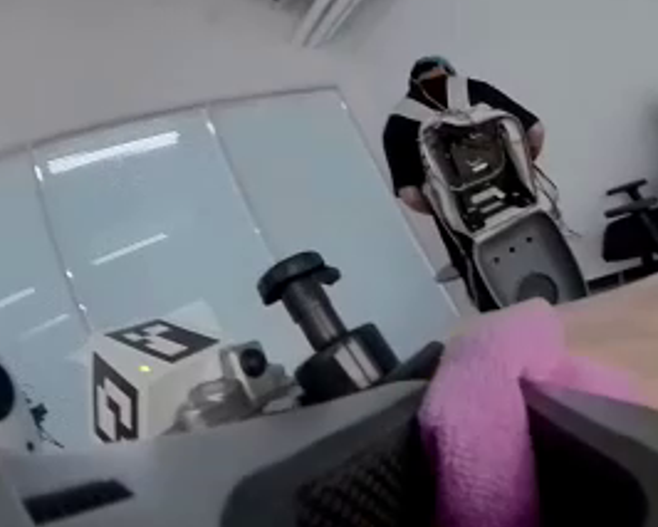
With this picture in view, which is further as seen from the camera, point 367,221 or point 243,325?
point 367,221

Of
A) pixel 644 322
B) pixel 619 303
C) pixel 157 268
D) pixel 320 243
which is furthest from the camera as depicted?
pixel 320 243

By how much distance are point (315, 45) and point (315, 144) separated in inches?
34.43

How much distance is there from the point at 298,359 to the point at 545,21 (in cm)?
249.7

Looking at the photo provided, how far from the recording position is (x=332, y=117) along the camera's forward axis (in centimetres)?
282.6

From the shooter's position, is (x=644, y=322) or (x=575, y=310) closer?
(x=644, y=322)

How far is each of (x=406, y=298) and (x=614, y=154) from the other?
5.660 ft

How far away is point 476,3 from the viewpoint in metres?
1.903

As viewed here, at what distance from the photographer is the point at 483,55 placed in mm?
2009

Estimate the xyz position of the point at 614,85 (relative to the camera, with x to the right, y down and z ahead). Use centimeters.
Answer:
(145.3, -93.9, 142.4)

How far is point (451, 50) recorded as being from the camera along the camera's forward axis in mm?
2189

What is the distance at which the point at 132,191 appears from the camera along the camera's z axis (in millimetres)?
2234

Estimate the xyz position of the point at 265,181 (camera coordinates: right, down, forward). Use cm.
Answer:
(-42.6, -52.1, 253.5)

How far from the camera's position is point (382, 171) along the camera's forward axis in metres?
2.874

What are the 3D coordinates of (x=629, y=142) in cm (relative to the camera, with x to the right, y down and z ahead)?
(156.4, -62.8, 147.7)

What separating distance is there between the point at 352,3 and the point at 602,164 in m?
2.108

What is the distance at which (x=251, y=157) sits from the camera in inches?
99.89

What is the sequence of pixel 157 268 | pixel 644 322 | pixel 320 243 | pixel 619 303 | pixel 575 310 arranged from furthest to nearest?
pixel 320 243, pixel 157 268, pixel 575 310, pixel 619 303, pixel 644 322

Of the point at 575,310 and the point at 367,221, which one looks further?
the point at 367,221

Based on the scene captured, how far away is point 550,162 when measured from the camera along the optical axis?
191.8 cm

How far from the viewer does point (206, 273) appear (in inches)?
90.49

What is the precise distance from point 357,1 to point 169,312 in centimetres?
237.3

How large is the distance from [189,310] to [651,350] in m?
2.220
